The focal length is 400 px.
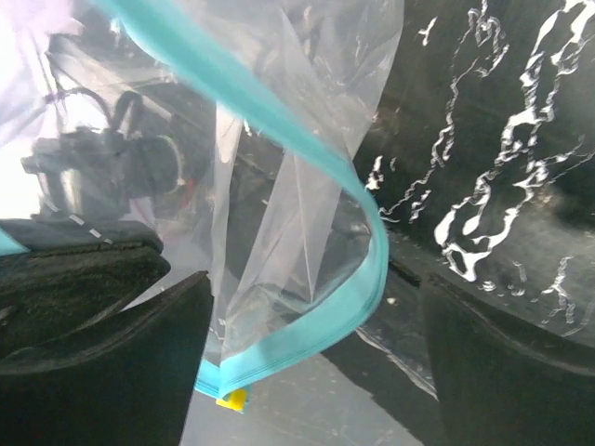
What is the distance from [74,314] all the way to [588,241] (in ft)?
0.817

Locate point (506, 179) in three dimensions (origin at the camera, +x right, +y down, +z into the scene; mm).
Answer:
(128, -27, 240)

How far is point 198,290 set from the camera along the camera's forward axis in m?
0.131

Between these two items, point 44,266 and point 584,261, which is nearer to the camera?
point 44,266

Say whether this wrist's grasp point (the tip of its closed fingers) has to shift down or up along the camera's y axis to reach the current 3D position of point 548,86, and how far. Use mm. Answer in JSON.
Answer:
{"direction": "up", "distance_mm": 96}

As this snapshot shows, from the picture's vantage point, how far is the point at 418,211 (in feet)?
0.931

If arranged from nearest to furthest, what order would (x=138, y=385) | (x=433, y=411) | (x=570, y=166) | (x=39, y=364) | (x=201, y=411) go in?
1. (x=39, y=364)
2. (x=138, y=385)
3. (x=570, y=166)
4. (x=433, y=411)
5. (x=201, y=411)

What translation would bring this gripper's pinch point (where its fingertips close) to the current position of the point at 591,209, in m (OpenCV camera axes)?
(0.157, -0.028, 0.064)

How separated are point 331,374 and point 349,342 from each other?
1.81 inches

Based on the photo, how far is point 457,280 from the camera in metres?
0.275

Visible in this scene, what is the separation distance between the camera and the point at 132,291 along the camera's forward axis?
4.56 inches

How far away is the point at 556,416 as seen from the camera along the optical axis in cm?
6.0

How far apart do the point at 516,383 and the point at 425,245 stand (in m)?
0.221

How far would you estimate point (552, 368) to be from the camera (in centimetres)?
6.2

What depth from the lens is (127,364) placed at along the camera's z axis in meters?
0.085

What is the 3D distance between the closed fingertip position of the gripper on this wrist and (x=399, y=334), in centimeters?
19.9

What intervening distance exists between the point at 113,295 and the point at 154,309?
0.016m

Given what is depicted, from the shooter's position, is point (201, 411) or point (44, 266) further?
point (201, 411)

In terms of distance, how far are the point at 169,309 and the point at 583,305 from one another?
23.5 centimetres

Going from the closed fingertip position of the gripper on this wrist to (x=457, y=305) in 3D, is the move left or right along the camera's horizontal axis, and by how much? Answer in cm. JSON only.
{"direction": "right", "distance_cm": 3.7}

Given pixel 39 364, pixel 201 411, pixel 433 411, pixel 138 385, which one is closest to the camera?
pixel 39 364

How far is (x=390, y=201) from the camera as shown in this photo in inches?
11.70

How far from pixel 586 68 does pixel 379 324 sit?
225mm

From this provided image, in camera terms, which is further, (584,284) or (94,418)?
(584,284)

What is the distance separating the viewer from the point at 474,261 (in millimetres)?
264

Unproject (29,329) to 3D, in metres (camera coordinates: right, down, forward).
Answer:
(-0.067, 0.027, 0.103)

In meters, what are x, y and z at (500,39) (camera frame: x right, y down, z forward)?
(0.117, -0.106, 0.225)
